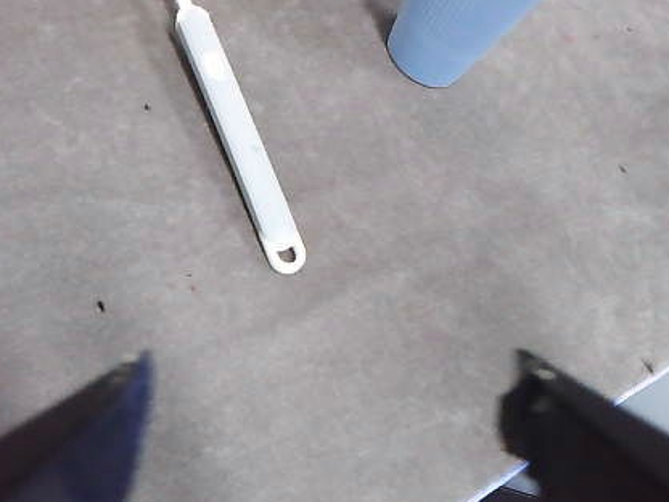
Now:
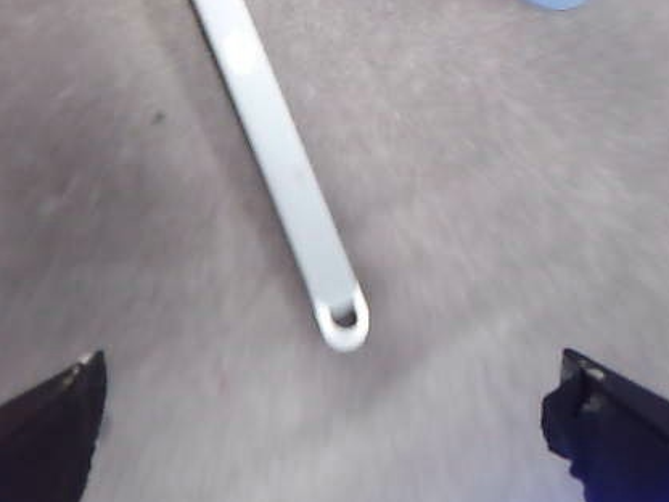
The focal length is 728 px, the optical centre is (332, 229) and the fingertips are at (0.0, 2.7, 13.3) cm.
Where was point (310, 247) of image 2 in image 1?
[262, 202]
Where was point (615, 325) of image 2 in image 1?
[478, 289]
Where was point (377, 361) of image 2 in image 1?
[309, 287]
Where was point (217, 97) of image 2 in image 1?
[191, 100]
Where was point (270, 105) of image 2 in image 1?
[235, 103]
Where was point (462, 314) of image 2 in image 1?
[370, 266]
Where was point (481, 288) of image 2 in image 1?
[384, 251]
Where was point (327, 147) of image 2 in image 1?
[272, 146]
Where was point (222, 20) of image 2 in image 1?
[201, 44]
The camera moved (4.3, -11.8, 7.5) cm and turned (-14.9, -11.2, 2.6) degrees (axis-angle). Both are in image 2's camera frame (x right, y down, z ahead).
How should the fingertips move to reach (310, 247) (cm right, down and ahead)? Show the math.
Same point in image 1: (262, 202)
Lens distortion: small
Without the rotation = (262, 202) rotated by (14.9, 11.2, -2.6) degrees = (400, 6)
Disparity in y = 6 - 247 = -241 px
Pixels from centre = 6 - 229 = -223 px
Depth = (focal length * move down - pixels from centre * move ahead) / disparity = (728 * (-11.8) - (-223) * 7.5) / (-241) = (-8590.4 - (-1672.5)) / (-241) = -6917.9 / (-241) = 28.7 cm
Right of the camera = (x - centre x) * depth / focal length = (310 - 332) * 28.7 / 728 = -0.9 cm
Down from the camera = (y - centre y) * depth / focal length = (247 - 229) * 28.7 / 728 = 0.7 cm
From the fingertips = (right, down, depth) - fingertips = (-0.9, 0.7, 28.7) - (0.0, 2.7, 13.3) = (-0.9, -2.0, 15.4) cm
Between the fingers? no
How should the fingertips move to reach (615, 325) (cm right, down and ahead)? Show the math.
Same point in image 1: (478, 289)
Lens distortion: small
Without the rotation = (478, 289) rotated by (14.9, 11.2, -2.6) degrees = (637, 85)
Disparity in y = 85 - 325 = -240 px
Pixels from centre = 85 - 229 = -144 px
Depth = (focal length * move down - pixels from centre * move ahead) / disparity = (728 * (-11.8) - (-144) * 7.5) / (-240) = (-8590.4 - (-1080)) / (-240) = -7510.4 / (-240) = 31.3 cm
Right of the camera = (x - centre x) * depth / focal length = (615 - 332) * 31.3 / 728 = 12.2 cm
Down from the camera = (y - centre y) * depth / focal length = (325 - 229) * 31.3 / 728 = 4.1 cm
From the fingertips = (right, down, depth) - fingertips = (12.2, 4.1, 31.3) - (0.0, 2.7, 13.3) = (12.2, 1.4, 18.0) cm
Between the fingers? no
